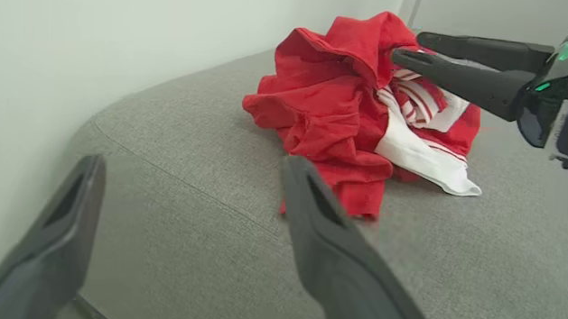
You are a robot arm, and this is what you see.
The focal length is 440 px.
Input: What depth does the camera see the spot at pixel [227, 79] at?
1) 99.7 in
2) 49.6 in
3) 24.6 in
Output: 3
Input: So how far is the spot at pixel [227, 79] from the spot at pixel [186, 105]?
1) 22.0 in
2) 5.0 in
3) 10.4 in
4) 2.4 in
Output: 2
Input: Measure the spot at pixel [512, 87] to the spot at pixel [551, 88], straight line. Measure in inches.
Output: 0.8 in
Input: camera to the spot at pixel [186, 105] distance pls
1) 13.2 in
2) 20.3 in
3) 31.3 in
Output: 2
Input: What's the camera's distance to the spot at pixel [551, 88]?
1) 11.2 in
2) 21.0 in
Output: 1
